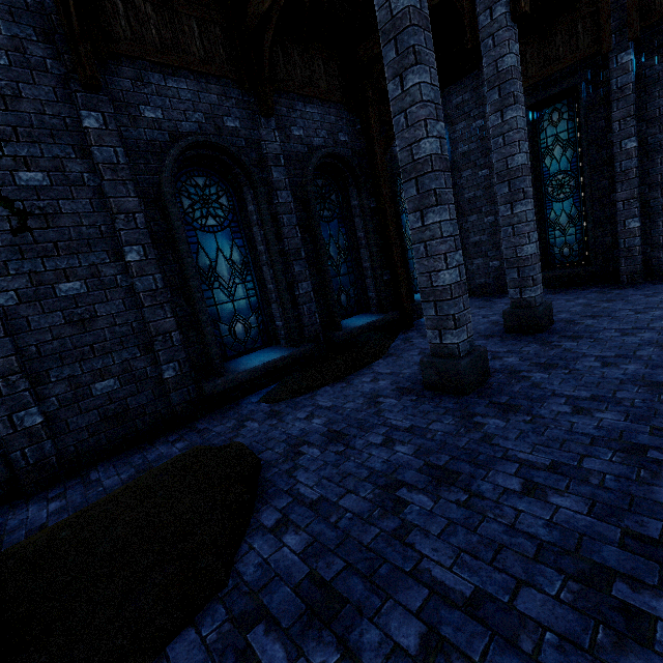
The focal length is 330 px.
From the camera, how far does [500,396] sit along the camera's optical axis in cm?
434

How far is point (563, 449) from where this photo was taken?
121 inches

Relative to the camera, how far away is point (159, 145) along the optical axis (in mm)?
5484

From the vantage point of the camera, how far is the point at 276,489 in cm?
340

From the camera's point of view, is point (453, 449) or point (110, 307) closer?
point (453, 449)

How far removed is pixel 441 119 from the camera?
4.23 metres

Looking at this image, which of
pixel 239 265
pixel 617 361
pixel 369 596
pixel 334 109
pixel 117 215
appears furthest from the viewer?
pixel 334 109

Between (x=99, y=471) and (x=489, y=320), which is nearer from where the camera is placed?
(x=99, y=471)

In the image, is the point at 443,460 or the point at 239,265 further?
the point at 239,265

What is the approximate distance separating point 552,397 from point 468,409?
991 millimetres

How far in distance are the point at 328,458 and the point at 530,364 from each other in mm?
3542

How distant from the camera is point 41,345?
4.53 metres

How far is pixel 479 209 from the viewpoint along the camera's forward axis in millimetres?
11344

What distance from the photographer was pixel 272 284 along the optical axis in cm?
682

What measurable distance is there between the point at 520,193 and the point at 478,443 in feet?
16.4

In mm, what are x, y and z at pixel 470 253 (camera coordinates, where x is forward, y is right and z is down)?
(11953, 5024, -2820)

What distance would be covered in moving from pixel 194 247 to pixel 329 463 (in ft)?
15.6

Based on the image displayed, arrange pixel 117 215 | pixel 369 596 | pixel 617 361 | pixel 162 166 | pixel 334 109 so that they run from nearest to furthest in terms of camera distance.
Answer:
pixel 369 596 < pixel 617 361 < pixel 117 215 < pixel 162 166 < pixel 334 109

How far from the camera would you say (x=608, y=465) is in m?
2.77

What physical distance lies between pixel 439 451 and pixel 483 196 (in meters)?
10.4

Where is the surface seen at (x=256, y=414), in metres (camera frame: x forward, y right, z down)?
(5.48, -1.24, 1.38)

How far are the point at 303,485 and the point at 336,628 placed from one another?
4.78ft

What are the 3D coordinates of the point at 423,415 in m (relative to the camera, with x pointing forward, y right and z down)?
(4.26, 1.18, 1.08)
